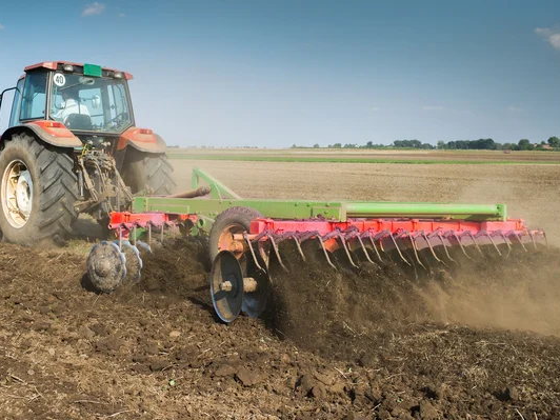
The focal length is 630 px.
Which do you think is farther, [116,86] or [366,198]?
[366,198]

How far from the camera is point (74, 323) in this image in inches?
187

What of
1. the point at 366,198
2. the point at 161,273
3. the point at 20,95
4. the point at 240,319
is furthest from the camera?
the point at 366,198

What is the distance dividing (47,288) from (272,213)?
2.15 meters

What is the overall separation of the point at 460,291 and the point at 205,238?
8.99 ft

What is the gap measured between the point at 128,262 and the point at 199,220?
1.06m

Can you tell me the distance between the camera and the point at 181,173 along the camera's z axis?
76.6 ft

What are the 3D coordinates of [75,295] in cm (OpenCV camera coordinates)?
(-181, 75, 555)

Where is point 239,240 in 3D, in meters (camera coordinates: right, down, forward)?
(-0.31, 0.24, 4.89)

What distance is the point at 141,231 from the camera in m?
6.65

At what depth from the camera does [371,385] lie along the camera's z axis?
3.59 meters

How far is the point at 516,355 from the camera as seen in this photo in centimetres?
387

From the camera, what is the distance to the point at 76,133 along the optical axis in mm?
7672

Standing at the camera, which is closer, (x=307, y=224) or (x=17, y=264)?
(x=307, y=224)

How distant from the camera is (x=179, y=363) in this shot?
12.9ft

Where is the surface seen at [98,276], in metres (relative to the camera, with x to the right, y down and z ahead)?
(-1.59, 0.58, 5.52)

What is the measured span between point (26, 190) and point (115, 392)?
16.4 ft

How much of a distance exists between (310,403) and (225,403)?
17.7 inches

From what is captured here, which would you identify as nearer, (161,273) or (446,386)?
(446,386)

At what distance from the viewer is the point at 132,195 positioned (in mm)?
7648

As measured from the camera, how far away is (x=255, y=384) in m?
3.62

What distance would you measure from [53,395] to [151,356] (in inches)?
32.7

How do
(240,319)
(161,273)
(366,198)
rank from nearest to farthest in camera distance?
(240,319), (161,273), (366,198)
